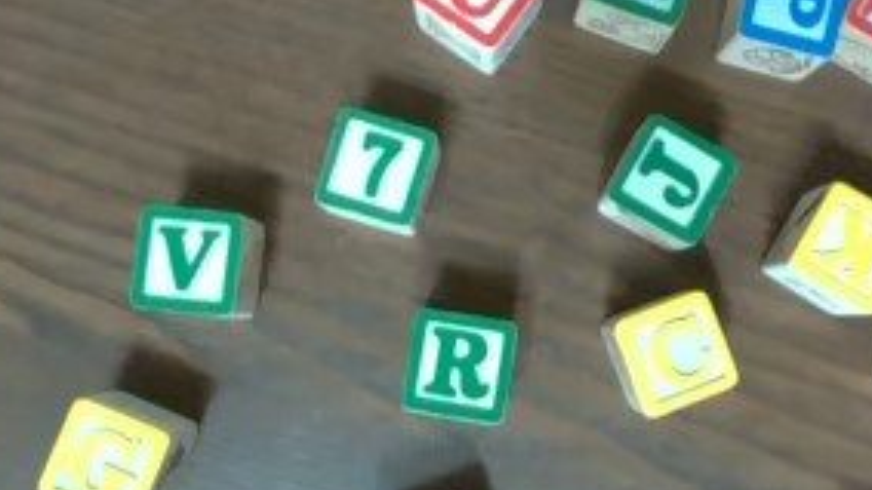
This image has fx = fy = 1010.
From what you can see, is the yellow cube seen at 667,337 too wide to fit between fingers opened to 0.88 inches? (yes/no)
yes
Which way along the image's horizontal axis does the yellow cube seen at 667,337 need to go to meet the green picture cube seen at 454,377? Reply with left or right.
left
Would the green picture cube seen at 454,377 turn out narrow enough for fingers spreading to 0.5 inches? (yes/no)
no
